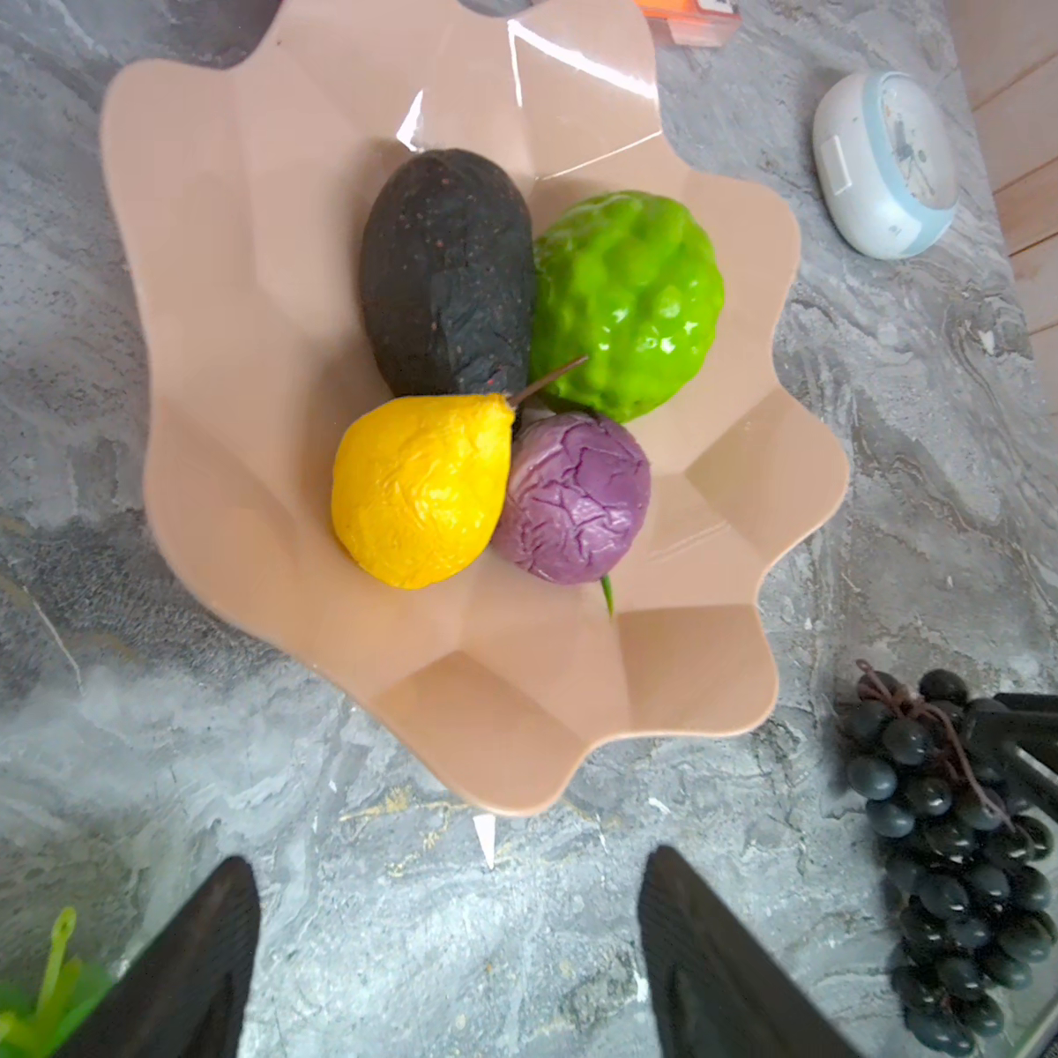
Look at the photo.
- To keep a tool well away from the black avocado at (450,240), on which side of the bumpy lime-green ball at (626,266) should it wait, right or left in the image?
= right
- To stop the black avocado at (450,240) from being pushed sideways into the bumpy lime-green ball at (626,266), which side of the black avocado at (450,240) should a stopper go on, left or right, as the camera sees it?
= right
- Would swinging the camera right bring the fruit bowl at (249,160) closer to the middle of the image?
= no
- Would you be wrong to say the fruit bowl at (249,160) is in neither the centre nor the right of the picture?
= no
